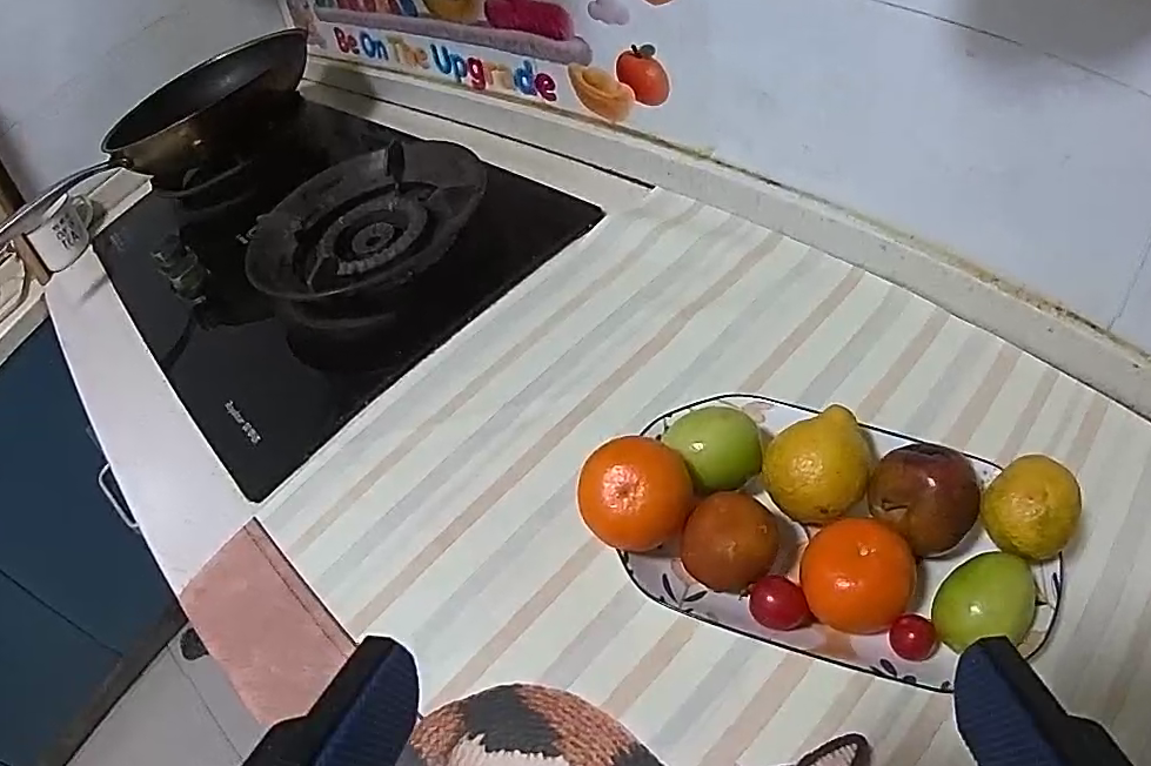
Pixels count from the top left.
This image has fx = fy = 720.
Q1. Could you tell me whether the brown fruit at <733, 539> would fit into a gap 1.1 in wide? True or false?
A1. False.

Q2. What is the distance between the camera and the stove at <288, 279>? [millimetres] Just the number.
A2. 593

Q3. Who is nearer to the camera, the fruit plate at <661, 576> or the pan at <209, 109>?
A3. fruit plate

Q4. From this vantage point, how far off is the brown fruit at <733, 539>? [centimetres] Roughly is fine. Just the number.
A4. 38

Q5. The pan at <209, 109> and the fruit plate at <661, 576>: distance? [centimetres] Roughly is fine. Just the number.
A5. 72

